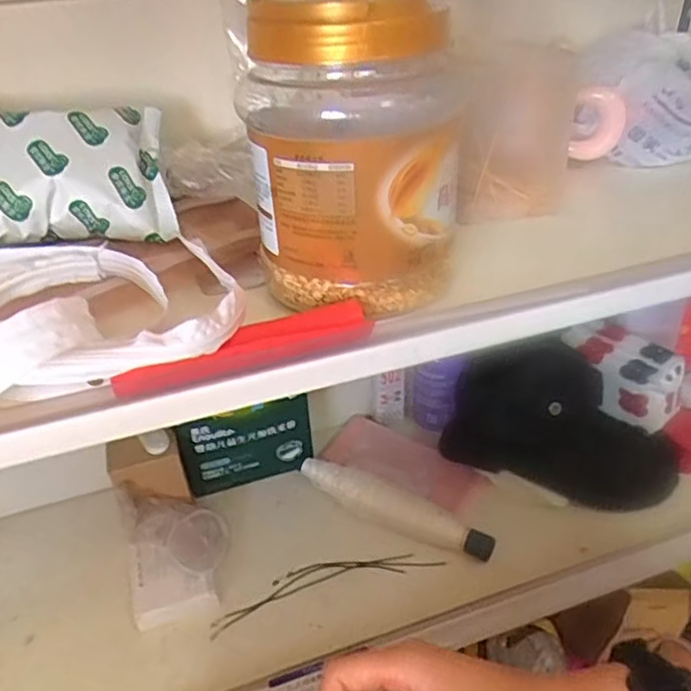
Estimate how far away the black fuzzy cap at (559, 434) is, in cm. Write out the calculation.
Edge pixels: (456, 383), (679, 462)
Real span ~ 26.3 cm
Span in the image = sqrt((679 - 456)**2 + (462 - 383)**2) = 237 px
Focal length ~ 630 px
Depth = focal length * real span / span in the image = 630 * 26.3 / 237 = 69.9 cm
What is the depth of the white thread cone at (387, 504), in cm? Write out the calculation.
Edge pixels: (301, 469), (494, 548)
Real span ~ 21.9 cm
Span in the image = sqrt((494 - 301)**2 + (548 - 469)**2) = 209 px
Depth = focal length * real span / span in the image = 630 * 21.9 / 209 = 66.0 cm
